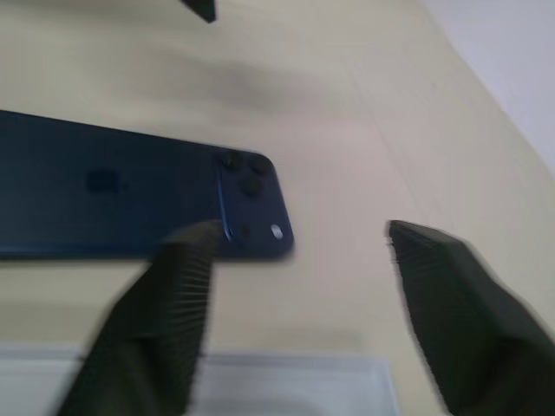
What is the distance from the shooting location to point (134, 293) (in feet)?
0.217

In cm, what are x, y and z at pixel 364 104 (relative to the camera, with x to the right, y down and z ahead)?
(9.4, -10.5, 35.1)

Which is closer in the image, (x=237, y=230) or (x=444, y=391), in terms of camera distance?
(x=444, y=391)

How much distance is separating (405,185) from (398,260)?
0.705ft

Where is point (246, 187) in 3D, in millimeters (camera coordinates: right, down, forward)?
(-15, -12, 206)

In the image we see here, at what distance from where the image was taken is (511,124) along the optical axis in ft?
1.607

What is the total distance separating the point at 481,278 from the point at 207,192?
0.153 meters

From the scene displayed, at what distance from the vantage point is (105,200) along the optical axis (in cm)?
16.7

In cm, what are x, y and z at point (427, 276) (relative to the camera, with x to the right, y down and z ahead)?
(3.5, 1.6, 7.7)

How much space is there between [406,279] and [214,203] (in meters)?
0.127

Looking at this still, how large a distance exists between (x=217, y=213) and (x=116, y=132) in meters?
0.073

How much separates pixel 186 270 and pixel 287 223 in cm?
13.8

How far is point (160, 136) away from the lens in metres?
0.213

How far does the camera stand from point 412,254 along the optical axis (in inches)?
3.31

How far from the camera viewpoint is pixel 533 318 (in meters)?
0.061

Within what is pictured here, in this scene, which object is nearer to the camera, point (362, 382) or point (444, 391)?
point (444, 391)

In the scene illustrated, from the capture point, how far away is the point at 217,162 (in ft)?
0.696

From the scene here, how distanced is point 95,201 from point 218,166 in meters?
0.073

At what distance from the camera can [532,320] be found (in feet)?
0.199

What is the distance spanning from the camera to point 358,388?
6.28 inches
